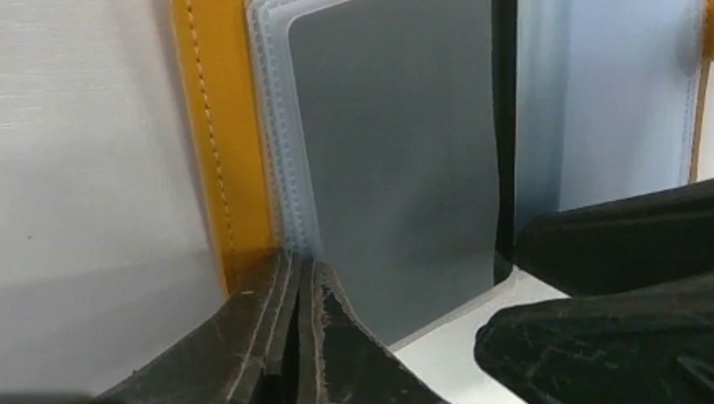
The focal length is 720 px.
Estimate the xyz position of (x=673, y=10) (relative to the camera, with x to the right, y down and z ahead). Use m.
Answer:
(0.083, -0.050, 0.190)

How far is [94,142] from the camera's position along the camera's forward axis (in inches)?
4.76

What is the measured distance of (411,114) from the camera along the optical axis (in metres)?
0.153

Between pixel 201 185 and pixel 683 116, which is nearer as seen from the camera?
pixel 201 185

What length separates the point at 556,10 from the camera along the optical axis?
0.542 ft

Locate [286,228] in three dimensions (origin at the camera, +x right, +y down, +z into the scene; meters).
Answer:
(-0.015, 0.005, 0.146)

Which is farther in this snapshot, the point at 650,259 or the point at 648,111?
the point at 648,111

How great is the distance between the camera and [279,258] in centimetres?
14.0

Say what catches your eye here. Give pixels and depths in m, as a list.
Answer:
- card holder (208, 117): 0.130 m

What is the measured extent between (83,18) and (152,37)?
12mm

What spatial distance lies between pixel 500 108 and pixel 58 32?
10.0 centimetres

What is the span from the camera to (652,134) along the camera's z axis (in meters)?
0.205

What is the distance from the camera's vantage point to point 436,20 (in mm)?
149

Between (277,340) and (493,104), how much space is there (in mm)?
89

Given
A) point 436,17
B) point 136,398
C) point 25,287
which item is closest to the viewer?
point 136,398

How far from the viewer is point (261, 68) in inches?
5.13

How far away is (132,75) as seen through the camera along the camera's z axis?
121 millimetres

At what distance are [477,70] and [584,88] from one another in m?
0.035
